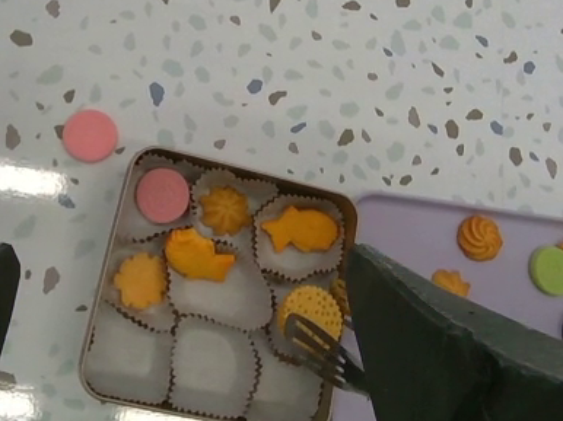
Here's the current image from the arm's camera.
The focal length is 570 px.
A speaker who always confuses left and right asks for 'the left one' of the orange fish-shaped cookie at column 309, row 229 and the pink disc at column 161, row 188 in this picture. Which do they actually want, the pink disc or the orange fish-shaped cookie?
Answer: the orange fish-shaped cookie
Sliding the pink disc straight sideways out of the frame, which way is the shorter trip, left or right?
Answer: left
